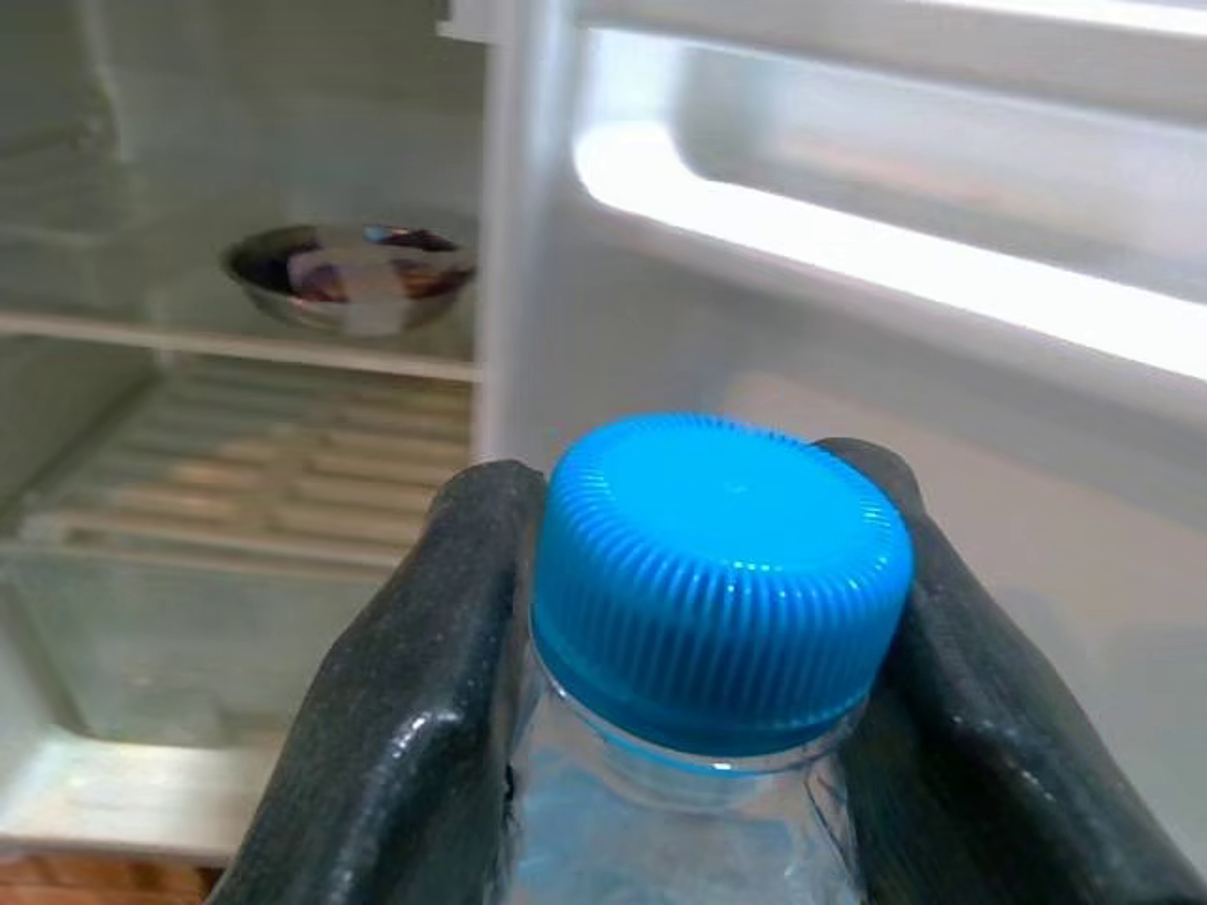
**Please say which way the metal bowl at pixel <253, 263> must be moved horizontally for it to be centred in this photo. Format: JSON**
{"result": "right"}

**Looking at the picture, is the blue ribbed cap at pixel <719, 592> down or up from the metal bowl at pixel <253, 263>? Just say which. Format: JSON**
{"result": "down"}

**State whether the blue ribbed cap at pixel <719, 592> lies to the right or left of the metal bowl at pixel <253, 263> as seen in the image. Format: JSON**
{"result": "right"}

